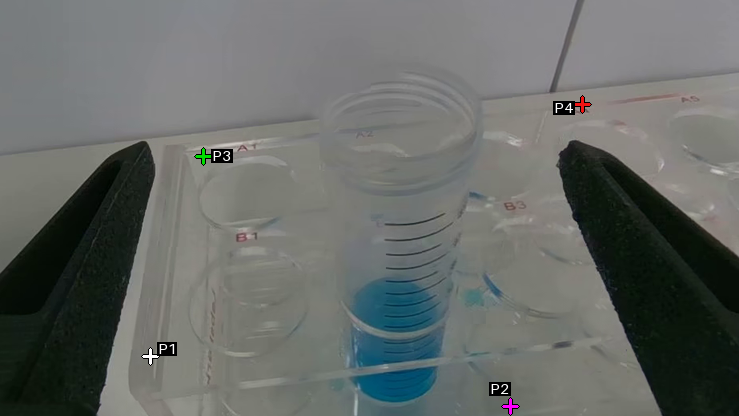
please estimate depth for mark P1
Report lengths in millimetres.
Roughly 207mm from the viewpoint.
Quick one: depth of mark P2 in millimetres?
Looks like 196mm.
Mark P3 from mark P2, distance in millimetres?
approx 176mm
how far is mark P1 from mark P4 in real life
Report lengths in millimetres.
254mm or so.
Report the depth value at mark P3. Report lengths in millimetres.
The depth is 255mm.
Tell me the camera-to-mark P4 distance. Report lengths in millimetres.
I'd say 296mm.
